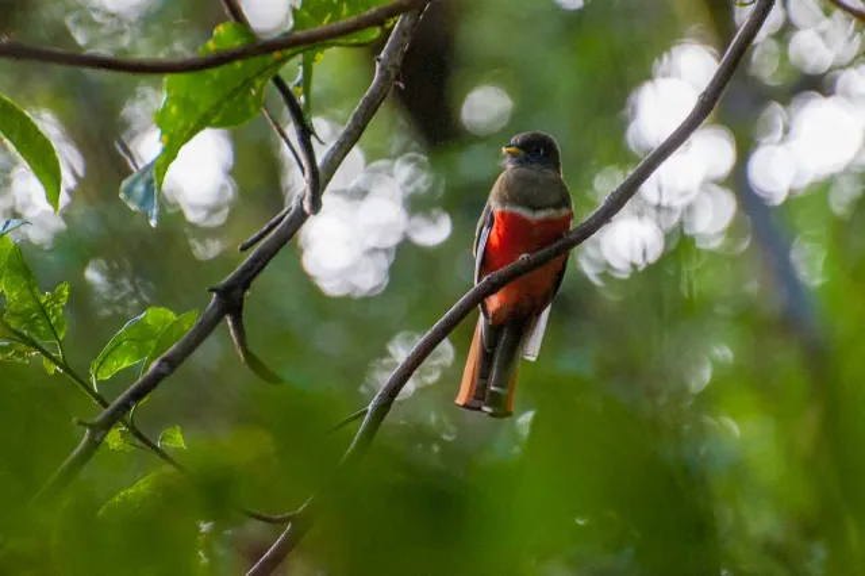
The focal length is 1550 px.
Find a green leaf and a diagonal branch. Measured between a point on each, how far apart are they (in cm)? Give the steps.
Green leaf: pixel (214, 95), depth ≈ 125.1 cm
Diagonal branch: pixel (245, 271), depth ≈ 135.0 cm
Gap across the image ≈ 14.1 cm
Depth gap = 135.0 - 125.1 = 9.9 cm
Total distance = √(gap across the image² + depth gap²) = √(14.1² + 9.9²) = 17.2 cm
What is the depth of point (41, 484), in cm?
99.0
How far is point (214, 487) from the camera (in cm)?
98.9
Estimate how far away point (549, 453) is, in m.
0.96
